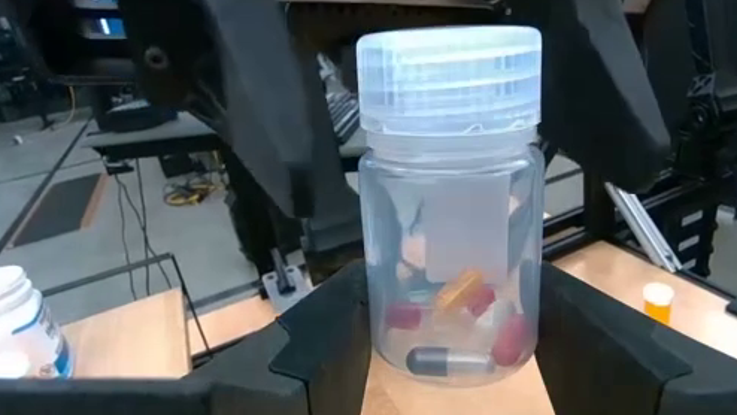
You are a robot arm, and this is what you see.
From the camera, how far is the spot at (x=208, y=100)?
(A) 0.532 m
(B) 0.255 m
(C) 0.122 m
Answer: C
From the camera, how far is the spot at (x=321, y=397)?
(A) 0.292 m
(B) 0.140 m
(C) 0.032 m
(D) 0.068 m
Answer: D
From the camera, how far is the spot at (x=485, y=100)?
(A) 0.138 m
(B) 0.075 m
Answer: B
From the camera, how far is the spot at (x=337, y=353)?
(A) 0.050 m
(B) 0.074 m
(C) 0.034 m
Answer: B
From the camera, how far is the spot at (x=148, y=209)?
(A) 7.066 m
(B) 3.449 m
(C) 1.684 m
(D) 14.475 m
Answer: B
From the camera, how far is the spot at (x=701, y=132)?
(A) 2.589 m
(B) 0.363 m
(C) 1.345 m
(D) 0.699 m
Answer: D
